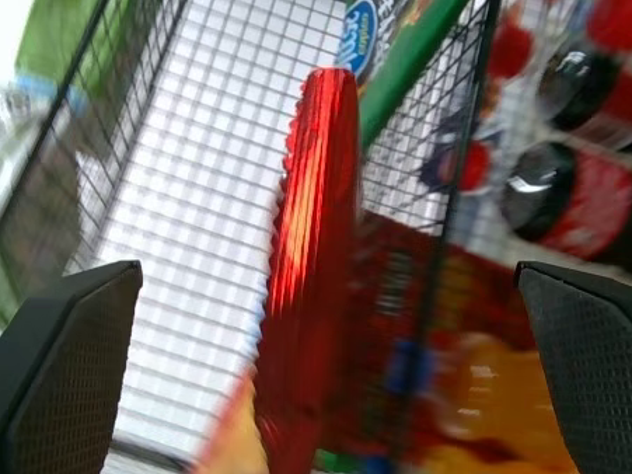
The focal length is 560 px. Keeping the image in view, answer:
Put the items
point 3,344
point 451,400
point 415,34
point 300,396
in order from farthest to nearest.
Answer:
point 451,400
point 415,34
point 300,396
point 3,344

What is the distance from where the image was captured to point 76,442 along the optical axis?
0.07 metres

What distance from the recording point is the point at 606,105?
261 mm

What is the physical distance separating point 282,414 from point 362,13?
25.3 cm

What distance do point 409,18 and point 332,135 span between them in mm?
135

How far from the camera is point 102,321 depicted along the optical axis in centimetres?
8.2

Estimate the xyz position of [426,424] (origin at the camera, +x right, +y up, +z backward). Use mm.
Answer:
(59, -100, -302)

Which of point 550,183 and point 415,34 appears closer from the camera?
point 415,34

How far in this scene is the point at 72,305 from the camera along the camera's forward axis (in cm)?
7.5

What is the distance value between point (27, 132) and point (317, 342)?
183mm

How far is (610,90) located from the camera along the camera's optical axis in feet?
0.84

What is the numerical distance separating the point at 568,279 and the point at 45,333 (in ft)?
0.26

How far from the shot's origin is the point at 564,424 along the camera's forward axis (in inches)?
3.63

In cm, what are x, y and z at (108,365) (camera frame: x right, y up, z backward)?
(-3.2, -2.0, -8.4)

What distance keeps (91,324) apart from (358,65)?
0.807ft

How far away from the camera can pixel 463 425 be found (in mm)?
294

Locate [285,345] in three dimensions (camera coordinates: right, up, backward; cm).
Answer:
(-0.6, -1.9, -9.8)

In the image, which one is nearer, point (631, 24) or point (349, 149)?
point (349, 149)

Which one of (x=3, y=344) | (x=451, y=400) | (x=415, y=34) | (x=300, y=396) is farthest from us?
(x=451, y=400)

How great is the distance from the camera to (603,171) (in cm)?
30.2

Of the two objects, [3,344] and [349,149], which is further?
[349,149]

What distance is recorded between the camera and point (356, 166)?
0.375 feet
